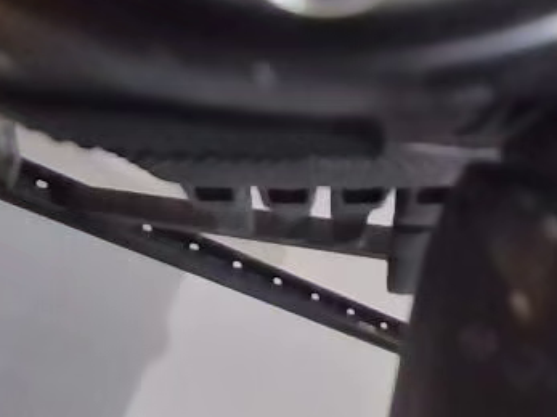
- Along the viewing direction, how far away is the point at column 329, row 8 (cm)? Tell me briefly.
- 4.9 cm, roughly.
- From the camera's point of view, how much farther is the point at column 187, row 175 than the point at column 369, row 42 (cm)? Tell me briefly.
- 2.5 cm behind.
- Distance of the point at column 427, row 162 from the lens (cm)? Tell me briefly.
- 6.1 cm from the camera.
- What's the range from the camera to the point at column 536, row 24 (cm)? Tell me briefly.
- Somewhere near 4.7 cm.
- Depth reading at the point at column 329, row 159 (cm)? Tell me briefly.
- Around 6.2 cm.
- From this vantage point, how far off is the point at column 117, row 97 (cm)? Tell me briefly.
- Looks like 5.6 cm.
